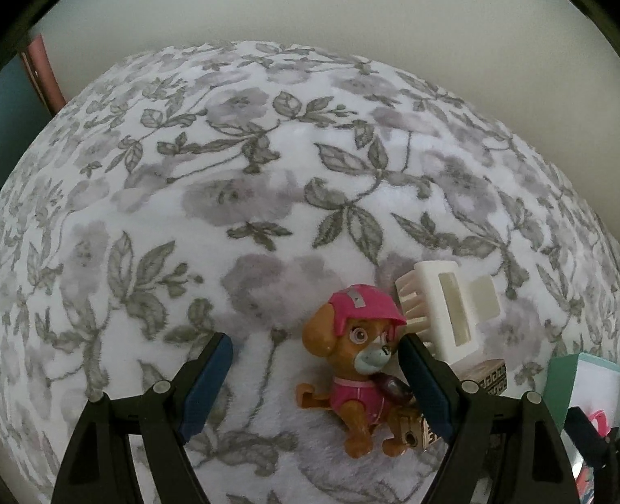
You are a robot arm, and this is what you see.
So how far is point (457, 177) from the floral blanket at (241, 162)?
~6.7 inches
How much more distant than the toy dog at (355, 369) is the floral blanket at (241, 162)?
~3.0 inches
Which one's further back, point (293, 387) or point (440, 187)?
Point (440, 187)
